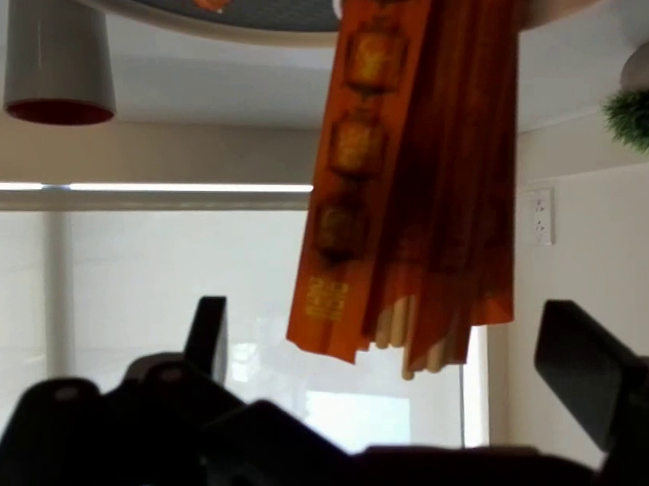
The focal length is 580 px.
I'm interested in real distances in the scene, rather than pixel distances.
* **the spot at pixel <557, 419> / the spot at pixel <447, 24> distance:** 1174 millimeters
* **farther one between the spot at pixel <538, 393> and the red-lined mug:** the spot at pixel <538, 393>
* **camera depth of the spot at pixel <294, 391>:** 1203 millimeters
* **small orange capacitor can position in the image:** not in this picture
